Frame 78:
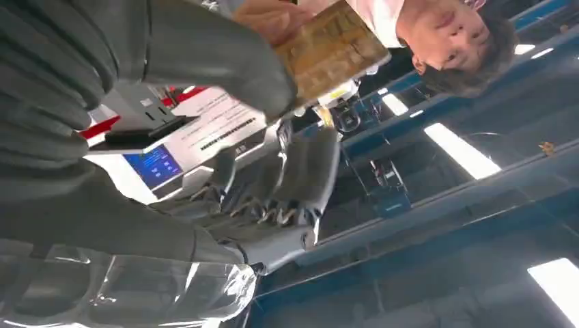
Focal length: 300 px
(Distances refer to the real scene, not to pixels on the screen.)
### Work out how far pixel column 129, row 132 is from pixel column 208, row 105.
5.54 m

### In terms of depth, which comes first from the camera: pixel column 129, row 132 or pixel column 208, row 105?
pixel column 129, row 132

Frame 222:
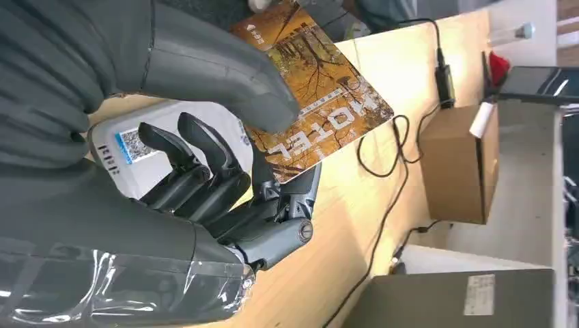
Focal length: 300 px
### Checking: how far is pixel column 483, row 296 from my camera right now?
0.34 m

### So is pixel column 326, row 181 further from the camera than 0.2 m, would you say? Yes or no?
yes

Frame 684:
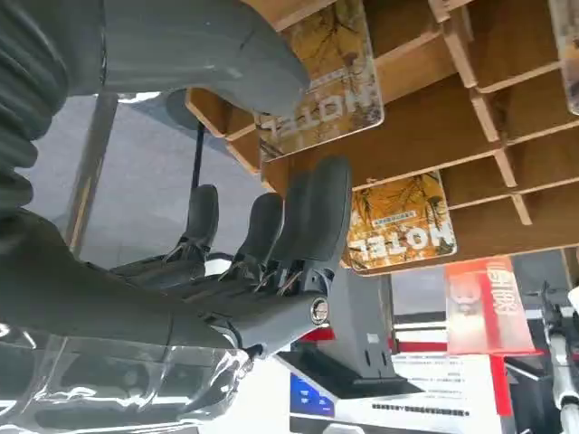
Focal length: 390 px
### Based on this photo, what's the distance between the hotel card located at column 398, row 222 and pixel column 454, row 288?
0.27 m

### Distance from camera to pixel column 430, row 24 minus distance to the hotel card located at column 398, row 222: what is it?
-0.06 m

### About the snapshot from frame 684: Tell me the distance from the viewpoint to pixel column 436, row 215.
0.18 m

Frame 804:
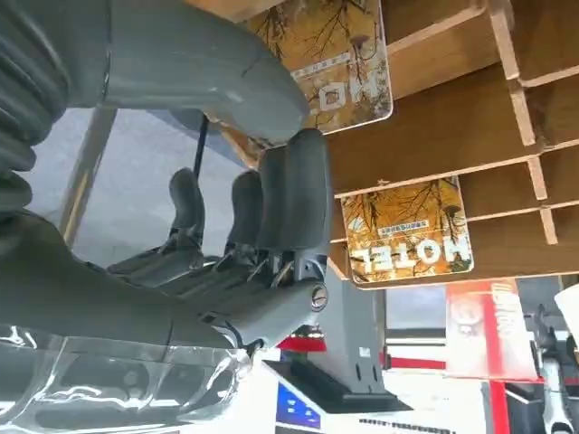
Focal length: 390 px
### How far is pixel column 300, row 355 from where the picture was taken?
1.36 m

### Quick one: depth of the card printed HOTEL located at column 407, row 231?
0.17 m

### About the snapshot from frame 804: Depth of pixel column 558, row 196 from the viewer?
0.14 m

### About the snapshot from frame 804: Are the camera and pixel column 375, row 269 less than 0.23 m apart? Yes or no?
yes

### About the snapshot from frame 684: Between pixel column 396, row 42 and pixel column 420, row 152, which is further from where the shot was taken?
pixel column 420, row 152

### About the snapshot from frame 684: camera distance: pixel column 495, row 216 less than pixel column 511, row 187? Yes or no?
no

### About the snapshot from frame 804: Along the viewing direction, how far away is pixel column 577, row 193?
0.14 m

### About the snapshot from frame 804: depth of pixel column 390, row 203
0.18 m

